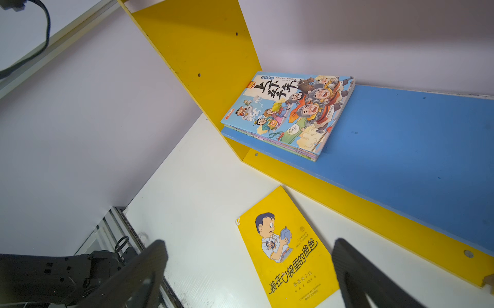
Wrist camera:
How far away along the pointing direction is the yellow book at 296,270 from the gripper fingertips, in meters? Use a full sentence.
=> The remaining forward travel before the fingers are even with the yellow book at 296,270 is 0.145 m.
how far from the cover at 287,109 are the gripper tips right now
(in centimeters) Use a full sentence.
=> Measured at the fingertips, my distance to the cover at 287,109 is 29.7 cm.
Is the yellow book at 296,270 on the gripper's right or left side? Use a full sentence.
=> With the gripper as reference, the yellow book at 296,270 sits to the right.
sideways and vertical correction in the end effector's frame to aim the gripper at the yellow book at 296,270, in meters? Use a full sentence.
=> To line the gripper up with the yellow book at 296,270 in its own frame, it should move 0.095 m right and 0.259 m down.
